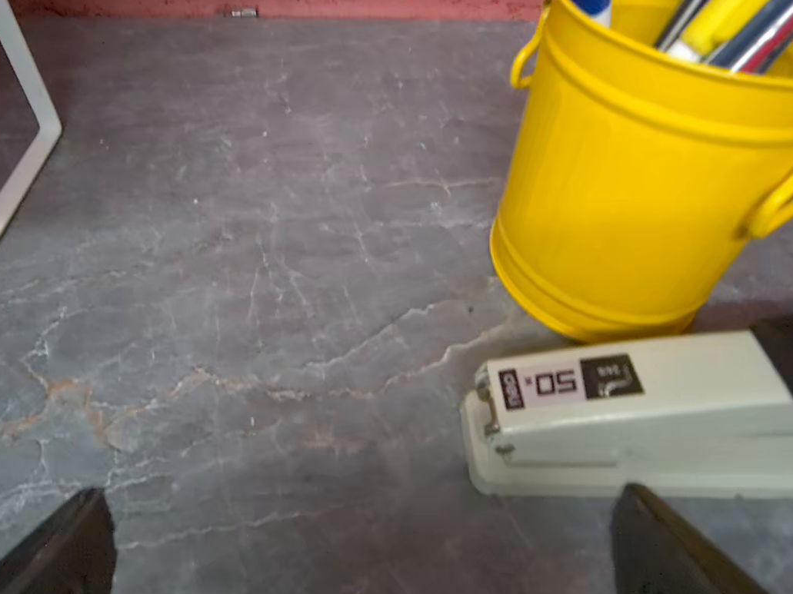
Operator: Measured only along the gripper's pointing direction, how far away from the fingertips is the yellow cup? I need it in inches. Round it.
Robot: Roughly 3 in
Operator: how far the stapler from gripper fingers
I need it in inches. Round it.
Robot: Roughly 5 in
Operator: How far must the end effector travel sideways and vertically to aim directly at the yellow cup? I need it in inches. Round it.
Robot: Right by 4 in, then up by 1 in
